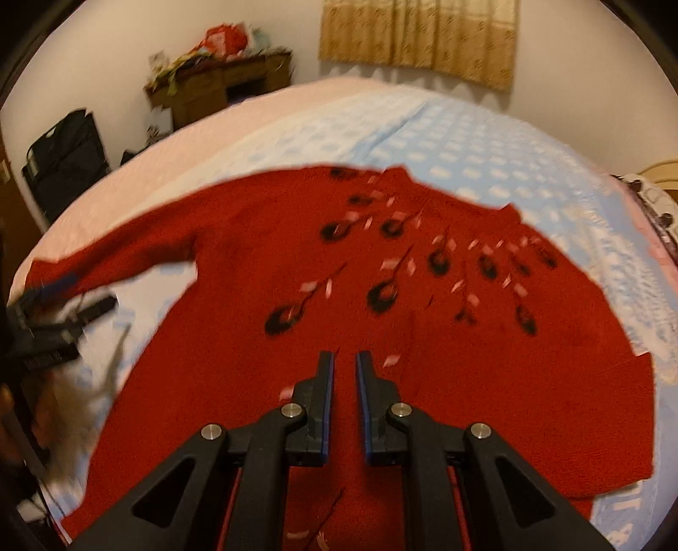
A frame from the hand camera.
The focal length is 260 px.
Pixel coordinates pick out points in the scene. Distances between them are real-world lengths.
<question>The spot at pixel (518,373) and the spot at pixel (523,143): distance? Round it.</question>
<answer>A straight line from the spot at pixel (518,373) to the spot at pixel (523,143) would be 0.65 m long.</answer>
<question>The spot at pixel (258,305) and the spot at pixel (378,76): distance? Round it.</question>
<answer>A straight line from the spot at pixel (258,305) to the spot at pixel (378,76) would be 2.16 m long.</answer>
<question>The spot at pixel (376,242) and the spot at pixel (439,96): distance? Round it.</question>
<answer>A straight line from the spot at pixel (376,242) to the spot at pixel (439,96) would be 0.92 m long.</answer>
